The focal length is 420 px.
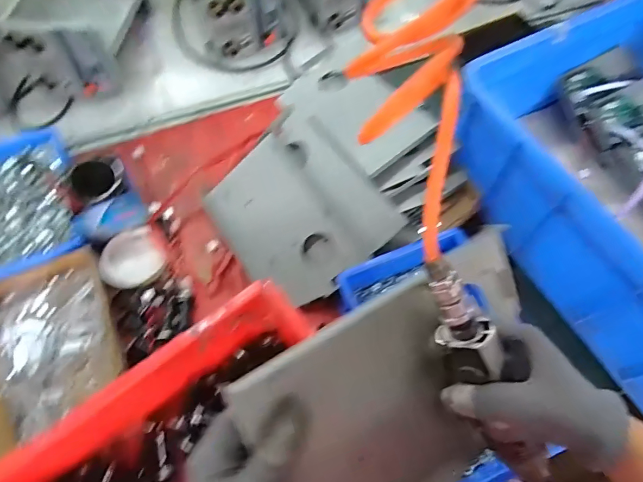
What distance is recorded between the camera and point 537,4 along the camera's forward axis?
0.91 metres

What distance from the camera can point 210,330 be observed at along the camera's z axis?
0.51m

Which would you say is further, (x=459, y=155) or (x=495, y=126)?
(x=459, y=155)

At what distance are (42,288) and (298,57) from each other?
650mm

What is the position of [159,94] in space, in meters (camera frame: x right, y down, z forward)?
(-0.348, -0.315, 0.893)

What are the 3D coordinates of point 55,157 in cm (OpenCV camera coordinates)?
(-46.2, -14.6, 71.8)

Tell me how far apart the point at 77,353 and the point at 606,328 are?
0.74 m

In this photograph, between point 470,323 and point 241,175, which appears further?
point 241,175

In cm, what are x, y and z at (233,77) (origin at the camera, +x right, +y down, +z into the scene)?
(-18.5, -34.4, 88.3)

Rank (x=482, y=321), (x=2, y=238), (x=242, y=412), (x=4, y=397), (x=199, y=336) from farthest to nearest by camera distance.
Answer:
(x=2, y=238) > (x=4, y=397) > (x=199, y=336) > (x=482, y=321) > (x=242, y=412)

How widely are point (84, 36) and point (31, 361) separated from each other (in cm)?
55.4

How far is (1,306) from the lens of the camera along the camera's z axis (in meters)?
0.63

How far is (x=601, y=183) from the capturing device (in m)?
0.72

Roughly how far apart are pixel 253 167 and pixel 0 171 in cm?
43.0

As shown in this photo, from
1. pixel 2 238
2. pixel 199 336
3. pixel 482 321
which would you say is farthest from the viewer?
pixel 2 238

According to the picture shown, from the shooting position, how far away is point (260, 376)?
27.8 cm

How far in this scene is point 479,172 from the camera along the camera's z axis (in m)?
0.66

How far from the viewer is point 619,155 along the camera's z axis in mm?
683

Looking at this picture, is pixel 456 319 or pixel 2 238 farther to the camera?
pixel 2 238

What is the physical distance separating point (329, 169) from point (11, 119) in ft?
2.24

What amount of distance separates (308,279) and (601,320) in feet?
1.33

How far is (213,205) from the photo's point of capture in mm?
708

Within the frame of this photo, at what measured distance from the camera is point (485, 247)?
38.6 cm
